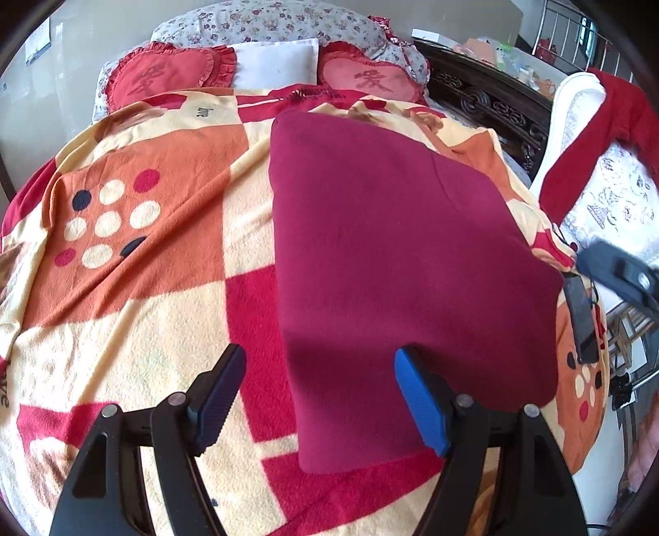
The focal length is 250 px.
Out of the blanket @ [136, 288] and the cloth @ [395, 264], closest to the camera is the cloth.
Pixel [239, 355] and the cloth @ [395, 264] are 9.6 centimeters apart.
When pixel [157, 278] and pixel [227, 371] are compared by distance to the camera, the closer is pixel [227, 371].
